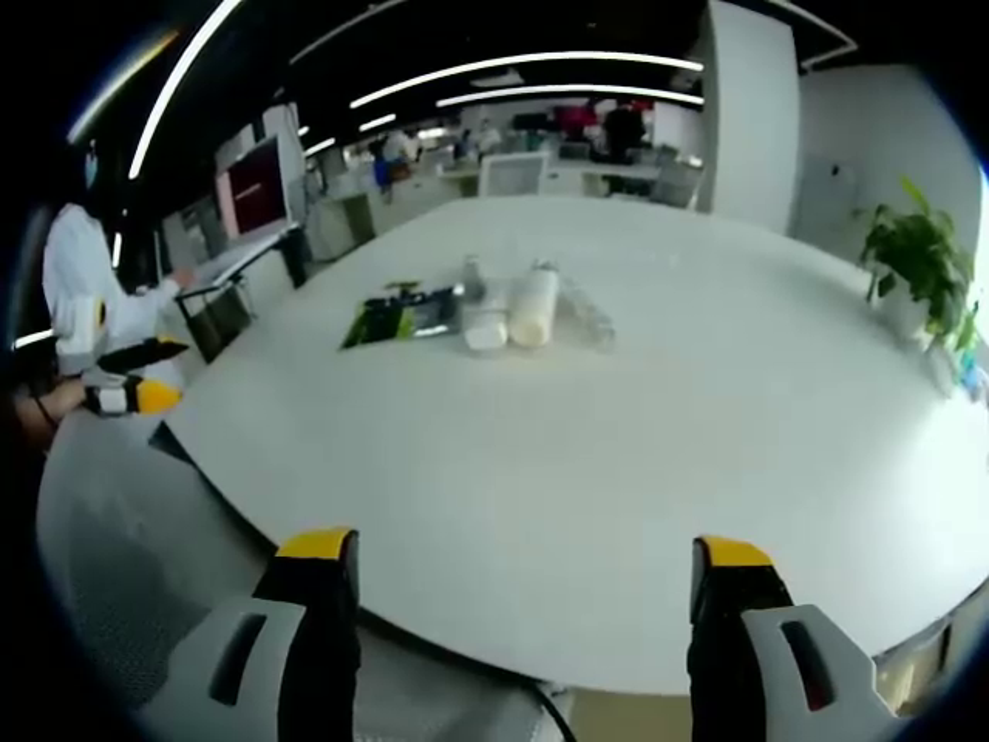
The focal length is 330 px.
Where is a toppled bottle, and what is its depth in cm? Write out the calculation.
Location: (513, 314)
Opposite edges: (510, 302), (555, 309)
Apparent span = sqrt((555 - 510)^2 + (309 - 302)^2) = 46 px
Physical span: about 4.7 cm
Distance from the camera = focal length * physical span / apparent span = 330 * 4.7 / 46 = 33.7 cm
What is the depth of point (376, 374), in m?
0.32
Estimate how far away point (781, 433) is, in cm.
21.6
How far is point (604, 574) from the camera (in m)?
0.16
